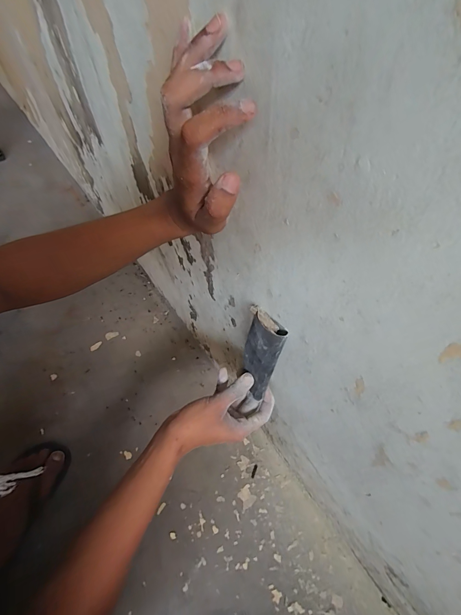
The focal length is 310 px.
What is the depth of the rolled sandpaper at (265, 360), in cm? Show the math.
Endpoints: (276, 321), (251, 396)
Physical size ≈ 9.7 cm
Size in pixels = √((276 - 251)² + (396 - 321)²) = 79 px
Depth = focal length · physical size / size in pixels = 310 · 9.7 / 79 = 38.1 cm
